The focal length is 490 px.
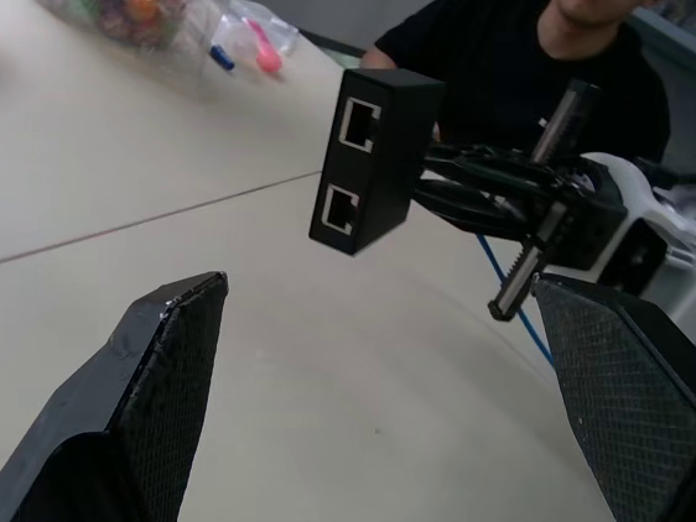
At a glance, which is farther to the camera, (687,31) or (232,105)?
(687,31)

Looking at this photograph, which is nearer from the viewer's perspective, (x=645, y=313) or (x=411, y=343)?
(x=645, y=313)

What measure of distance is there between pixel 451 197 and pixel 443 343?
158 mm

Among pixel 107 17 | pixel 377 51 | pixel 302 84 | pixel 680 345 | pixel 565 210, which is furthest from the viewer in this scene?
pixel 377 51

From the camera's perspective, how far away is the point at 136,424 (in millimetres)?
61

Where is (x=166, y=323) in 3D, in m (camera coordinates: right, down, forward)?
(-0.027, 0.009, 0.071)

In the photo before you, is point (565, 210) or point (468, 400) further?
point (468, 400)

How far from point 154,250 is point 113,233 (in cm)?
2.2

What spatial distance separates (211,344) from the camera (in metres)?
0.091

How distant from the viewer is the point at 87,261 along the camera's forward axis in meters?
0.226

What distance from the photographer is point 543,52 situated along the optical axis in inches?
33.02

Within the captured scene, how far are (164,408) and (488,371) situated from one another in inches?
11.94

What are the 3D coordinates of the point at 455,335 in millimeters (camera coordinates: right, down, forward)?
(76, 54, 352)

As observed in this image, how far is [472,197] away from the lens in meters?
0.206

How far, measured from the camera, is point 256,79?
53.4 centimetres

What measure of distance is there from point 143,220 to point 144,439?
0.229m

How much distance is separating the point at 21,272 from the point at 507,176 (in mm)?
206

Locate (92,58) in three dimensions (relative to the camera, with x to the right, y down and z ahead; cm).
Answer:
(-20.0, -15.9, 37.1)

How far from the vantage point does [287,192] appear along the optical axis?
0.382 m

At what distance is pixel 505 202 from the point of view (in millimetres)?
206

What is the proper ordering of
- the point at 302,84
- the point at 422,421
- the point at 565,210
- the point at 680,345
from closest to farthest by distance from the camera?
the point at 680,345 < the point at 565,210 < the point at 422,421 < the point at 302,84

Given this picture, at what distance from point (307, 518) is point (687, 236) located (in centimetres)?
17.9

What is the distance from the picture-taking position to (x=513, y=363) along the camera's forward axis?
14.43 inches
